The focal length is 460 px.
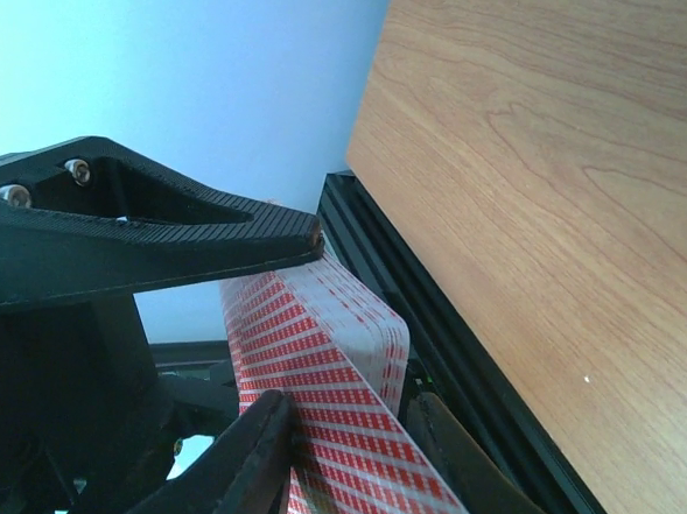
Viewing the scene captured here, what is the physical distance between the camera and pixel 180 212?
0.384 ft

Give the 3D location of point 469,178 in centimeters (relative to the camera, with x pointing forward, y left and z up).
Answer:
(30.1, -8.3, 5.2)

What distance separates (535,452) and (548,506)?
29 millimetres

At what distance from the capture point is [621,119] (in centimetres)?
20.4

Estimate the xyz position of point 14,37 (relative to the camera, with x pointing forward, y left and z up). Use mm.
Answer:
(386, 279, 186)

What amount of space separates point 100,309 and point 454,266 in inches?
9.08

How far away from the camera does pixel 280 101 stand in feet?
1.581

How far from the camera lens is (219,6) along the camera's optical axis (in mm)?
415

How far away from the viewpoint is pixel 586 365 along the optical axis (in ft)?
0.713

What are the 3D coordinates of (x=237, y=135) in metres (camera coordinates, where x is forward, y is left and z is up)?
(0.490, 0.114, 0.130)

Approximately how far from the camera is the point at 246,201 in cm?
11.4

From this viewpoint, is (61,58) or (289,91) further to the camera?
(289,91)

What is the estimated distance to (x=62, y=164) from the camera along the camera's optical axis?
111mm

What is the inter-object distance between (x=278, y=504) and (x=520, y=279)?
0.685ft

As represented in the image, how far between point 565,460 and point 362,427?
213 millimetres

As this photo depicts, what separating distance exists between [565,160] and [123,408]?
0.227m

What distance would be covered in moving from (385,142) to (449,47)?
0.104 metres

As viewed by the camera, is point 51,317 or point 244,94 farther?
point 244,94

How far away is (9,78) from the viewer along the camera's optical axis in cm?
40.2

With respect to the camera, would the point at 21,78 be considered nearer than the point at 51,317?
No

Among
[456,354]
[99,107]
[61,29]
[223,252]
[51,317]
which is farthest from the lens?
[99,107]

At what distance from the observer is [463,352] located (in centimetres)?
30.7

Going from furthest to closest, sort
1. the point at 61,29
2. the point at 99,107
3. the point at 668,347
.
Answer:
the point at 99,107
the point at 61,29
the point at 668,347
